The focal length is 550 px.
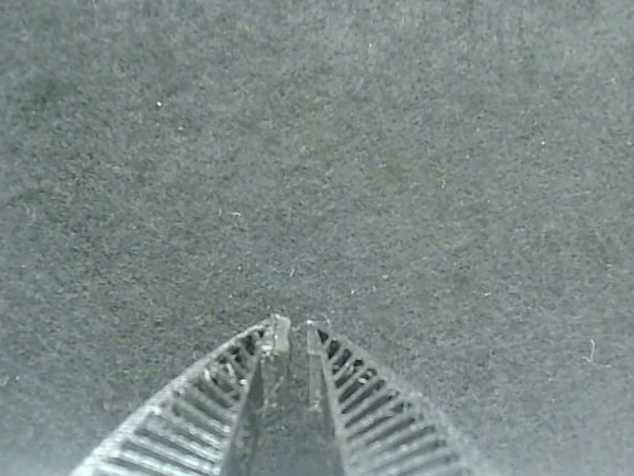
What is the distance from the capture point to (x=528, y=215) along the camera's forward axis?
140mm

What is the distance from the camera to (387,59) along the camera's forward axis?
147 millimetres

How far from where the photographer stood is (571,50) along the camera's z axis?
145 mm

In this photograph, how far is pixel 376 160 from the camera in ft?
0.471

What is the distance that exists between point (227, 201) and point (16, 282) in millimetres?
59

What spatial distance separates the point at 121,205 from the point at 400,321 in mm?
78

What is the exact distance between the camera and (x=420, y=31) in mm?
148

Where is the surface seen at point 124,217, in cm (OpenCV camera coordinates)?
(-5.0, -0.5, 14.5)

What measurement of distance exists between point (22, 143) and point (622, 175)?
156mm

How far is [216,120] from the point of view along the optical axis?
0.148m

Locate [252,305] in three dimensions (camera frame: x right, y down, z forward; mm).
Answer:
(-16, 17, 140)

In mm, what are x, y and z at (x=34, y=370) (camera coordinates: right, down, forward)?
(-72, 34, 141)

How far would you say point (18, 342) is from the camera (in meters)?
0.142

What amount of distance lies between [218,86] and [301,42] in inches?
0.98

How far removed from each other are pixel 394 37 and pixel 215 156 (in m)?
0.057

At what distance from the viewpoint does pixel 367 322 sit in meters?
0.138

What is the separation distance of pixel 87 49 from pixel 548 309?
0.139 m

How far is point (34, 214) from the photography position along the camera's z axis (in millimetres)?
147
